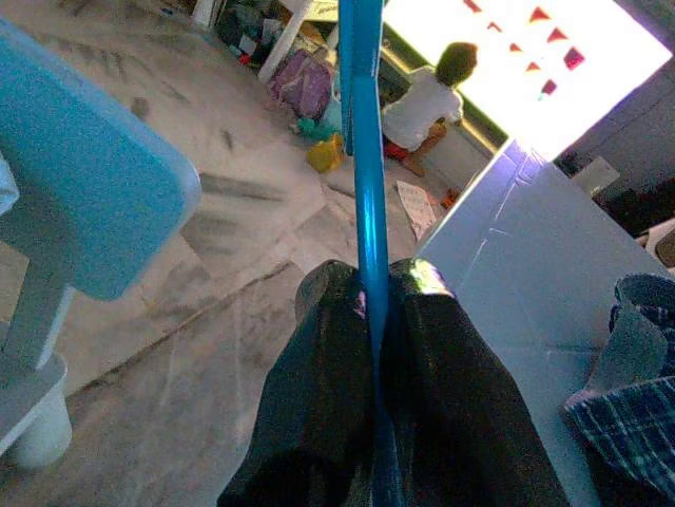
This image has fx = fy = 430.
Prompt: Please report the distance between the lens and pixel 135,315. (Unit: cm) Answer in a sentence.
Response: The camera is separated from pixel 135,315 by 93.1 centimeters.

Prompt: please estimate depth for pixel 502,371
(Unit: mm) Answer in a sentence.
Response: From where the picture was taken, pixel 502,371 is about 67 millimeters away.

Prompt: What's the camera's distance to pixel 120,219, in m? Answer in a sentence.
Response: The depth of pixel 120,219 is 0.352 meters.

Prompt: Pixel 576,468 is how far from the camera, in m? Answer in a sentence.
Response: The camera is separated from pixel 576,468 by 0.233 meters.

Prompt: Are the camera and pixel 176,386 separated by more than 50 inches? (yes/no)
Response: No

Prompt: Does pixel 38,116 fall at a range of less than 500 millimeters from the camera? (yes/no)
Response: Yes

